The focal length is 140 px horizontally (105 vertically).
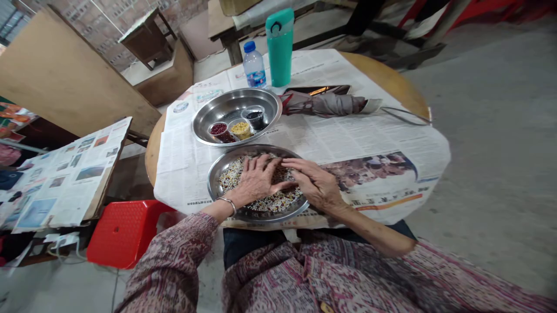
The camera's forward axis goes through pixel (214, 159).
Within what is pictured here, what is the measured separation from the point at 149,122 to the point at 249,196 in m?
1.535

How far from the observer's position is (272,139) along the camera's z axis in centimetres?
40.3

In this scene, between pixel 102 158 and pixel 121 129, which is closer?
pixel 102 158

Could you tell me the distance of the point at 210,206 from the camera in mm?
301

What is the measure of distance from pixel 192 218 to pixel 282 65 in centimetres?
60.6

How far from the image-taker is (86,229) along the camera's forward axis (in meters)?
0.805

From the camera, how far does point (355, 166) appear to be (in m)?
0.303

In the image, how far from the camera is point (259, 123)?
41.6 cm

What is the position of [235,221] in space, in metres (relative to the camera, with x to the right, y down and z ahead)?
(0.051, 0.199, 0.336)

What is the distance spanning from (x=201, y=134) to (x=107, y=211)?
2.184ft

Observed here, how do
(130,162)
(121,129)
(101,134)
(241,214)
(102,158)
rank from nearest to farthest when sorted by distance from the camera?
(241,214)
(102,158)
(121,129)
(101,134)
(130,162)

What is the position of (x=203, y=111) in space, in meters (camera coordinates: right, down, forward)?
(-0.038, -0.213, 0.463)

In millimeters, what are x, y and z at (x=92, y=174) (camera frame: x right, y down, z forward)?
(-763, 119, 868)

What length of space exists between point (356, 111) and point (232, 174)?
36.1cm

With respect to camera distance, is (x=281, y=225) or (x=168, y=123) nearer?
(x=281, y=225)

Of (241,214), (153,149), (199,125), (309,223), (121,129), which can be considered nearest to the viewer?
(309,223)

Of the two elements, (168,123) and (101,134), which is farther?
(101,134)

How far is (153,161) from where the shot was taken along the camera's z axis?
0.587 m

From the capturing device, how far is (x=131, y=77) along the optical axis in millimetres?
1870

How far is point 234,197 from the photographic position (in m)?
0.305

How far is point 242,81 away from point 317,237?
2.357 ft

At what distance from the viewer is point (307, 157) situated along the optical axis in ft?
1.135

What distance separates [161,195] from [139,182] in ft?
3.789
